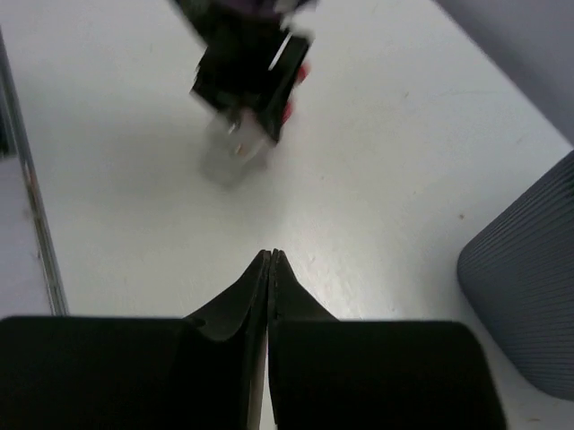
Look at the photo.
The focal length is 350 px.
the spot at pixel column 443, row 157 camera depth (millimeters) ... 498
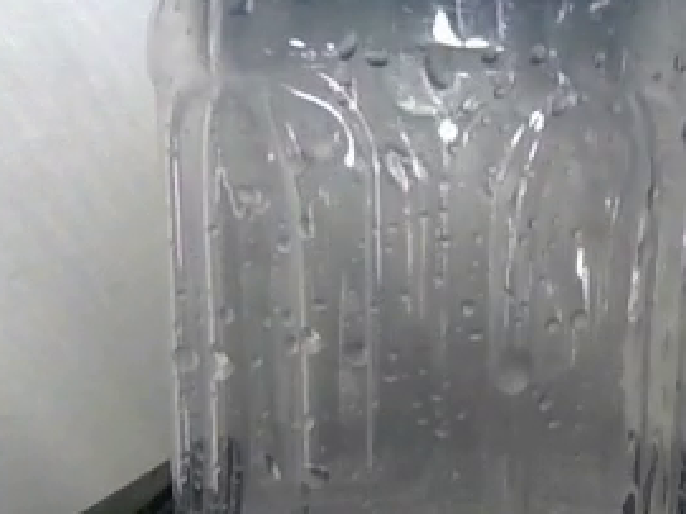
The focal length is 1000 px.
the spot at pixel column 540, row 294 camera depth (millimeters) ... 91
